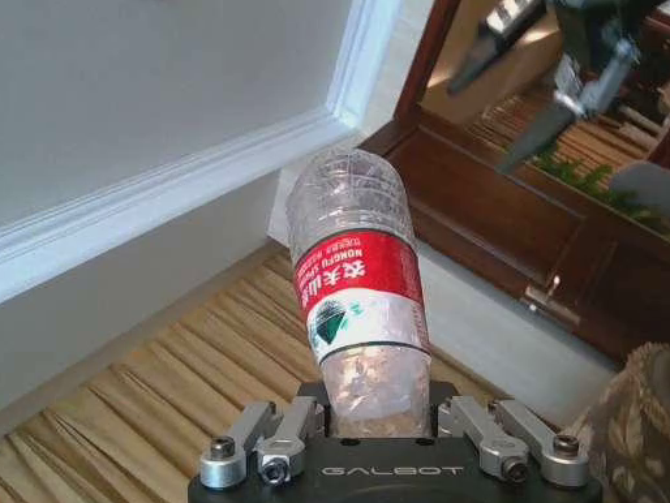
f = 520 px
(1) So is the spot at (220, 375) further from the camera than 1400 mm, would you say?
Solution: Yes.
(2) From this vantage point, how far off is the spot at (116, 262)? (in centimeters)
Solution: Approx. 191.1 cm.
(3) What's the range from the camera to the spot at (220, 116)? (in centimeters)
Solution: Approx. 234.1 cm.
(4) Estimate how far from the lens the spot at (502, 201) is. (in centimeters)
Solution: Approx. 241.1 cm.
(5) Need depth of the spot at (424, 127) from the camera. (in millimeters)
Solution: Approx. 2689 mm.
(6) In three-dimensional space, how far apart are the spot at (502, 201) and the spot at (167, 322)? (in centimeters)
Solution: Approx. 176.4 cm.
